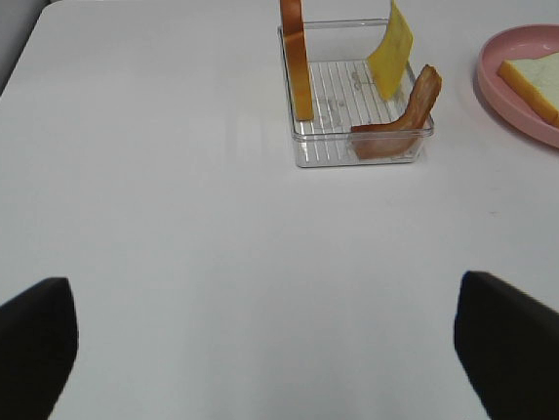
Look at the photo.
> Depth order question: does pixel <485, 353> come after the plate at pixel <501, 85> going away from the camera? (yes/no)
No.
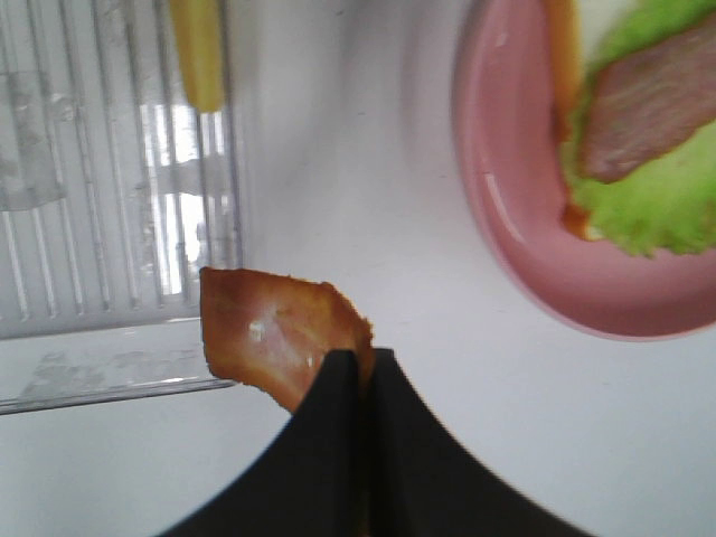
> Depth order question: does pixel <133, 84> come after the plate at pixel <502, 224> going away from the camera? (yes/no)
No.
